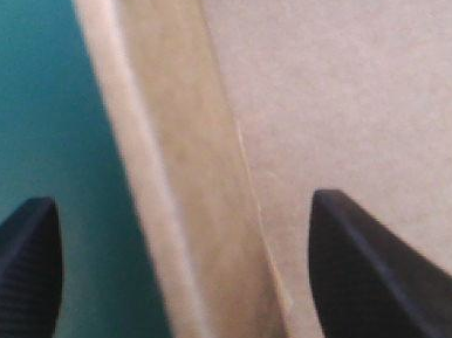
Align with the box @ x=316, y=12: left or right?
Right.
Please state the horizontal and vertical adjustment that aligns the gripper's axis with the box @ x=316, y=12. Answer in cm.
Right by 3.6 cm, up by 3.4 cm.
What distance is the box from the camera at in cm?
15.7 cm.
